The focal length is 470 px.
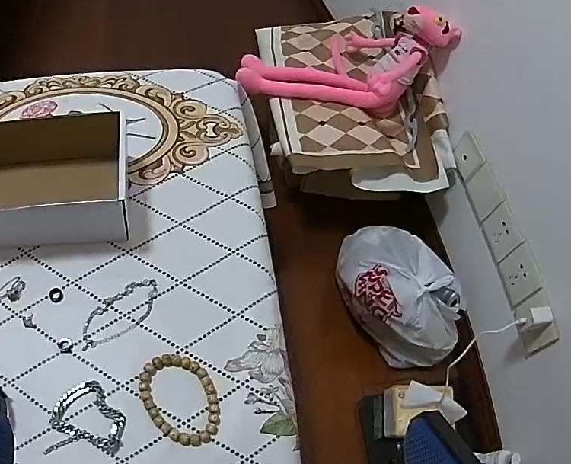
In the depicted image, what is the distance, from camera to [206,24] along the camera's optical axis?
144.8 cm

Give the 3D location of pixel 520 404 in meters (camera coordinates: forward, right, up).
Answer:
(0.762, 0.453, -0.304)

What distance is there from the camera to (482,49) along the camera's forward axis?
82.0 centimetres

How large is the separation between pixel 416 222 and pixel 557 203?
450mm

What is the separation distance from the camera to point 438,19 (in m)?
0.87

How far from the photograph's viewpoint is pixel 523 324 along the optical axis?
27.64 inches

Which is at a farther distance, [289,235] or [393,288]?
[289,235]

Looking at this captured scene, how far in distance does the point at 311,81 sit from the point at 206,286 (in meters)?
0.68

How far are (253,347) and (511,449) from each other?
0.66 metres

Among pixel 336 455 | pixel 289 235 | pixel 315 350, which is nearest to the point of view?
pixel 336 455

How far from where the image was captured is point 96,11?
140.7cm

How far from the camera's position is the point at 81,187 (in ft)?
1.57

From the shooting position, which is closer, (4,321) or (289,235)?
(4,321)

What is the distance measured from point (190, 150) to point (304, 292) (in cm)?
50.7

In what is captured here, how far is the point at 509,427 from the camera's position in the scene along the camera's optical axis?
2.570 feet

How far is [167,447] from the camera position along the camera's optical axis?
1.178 feet

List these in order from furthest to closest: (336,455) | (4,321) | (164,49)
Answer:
(164,49), (336,455), (4,321)

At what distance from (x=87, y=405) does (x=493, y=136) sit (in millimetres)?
812

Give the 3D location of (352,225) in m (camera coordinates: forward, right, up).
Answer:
(1.090, 0.157, 0.017)

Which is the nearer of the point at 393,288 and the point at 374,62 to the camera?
the point at 393,288

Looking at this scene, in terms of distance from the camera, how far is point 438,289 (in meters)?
0.84

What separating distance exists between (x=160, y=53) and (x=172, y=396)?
1.19m

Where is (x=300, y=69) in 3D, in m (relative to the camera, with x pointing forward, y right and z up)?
(0.995, 0.041, 0.356)
